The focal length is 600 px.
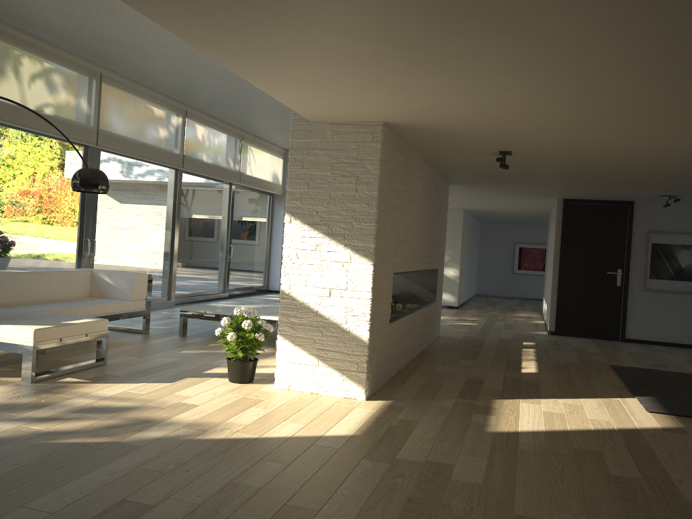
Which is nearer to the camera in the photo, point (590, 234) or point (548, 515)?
point (548, 515)

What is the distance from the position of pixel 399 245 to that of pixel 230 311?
7.57 ft

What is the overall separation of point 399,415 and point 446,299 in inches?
315

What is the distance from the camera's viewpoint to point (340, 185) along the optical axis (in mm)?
4259

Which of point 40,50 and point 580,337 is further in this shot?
point 580,337

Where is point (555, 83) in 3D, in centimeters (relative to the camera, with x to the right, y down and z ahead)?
(106, -85, 302)

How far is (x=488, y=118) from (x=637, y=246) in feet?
17.8

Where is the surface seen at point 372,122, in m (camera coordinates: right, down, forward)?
(0.18, -0.90, 4.19)

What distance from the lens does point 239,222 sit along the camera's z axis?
1144cm

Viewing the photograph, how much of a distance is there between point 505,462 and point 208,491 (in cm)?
153

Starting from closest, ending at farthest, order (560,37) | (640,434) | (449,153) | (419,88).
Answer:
(560,37) < (419,88) < (640,434) < (449,153)

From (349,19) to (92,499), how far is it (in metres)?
2.15

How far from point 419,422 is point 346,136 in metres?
2.00

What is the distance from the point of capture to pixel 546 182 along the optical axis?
6.84 meters

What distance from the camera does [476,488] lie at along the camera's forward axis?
9.00 feet

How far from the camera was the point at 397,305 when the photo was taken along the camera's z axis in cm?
654

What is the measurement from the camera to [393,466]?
9.68 ft

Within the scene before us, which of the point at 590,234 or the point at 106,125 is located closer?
the point at 106,125

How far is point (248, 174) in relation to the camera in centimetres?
1112

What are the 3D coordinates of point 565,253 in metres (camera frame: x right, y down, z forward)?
(3.13, 0.03, 8.55)

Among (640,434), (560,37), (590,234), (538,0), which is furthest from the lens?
(590,234)

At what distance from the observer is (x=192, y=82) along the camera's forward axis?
767 cm

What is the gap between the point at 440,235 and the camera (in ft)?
23.6
